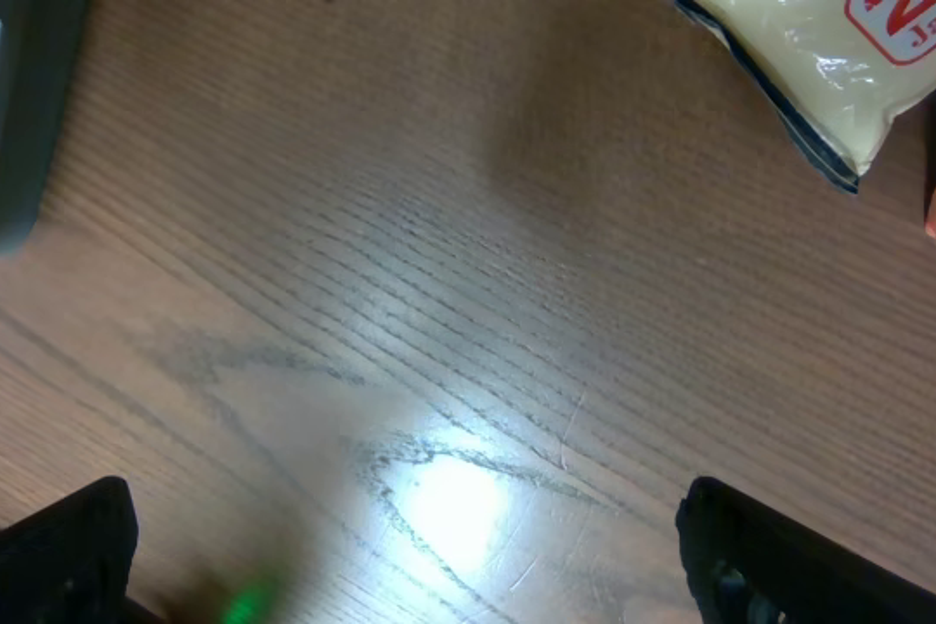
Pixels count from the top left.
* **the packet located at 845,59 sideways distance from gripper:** 105mm to the right.
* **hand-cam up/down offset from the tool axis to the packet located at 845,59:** 68mm up.
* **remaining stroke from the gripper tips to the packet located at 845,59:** 74mm.
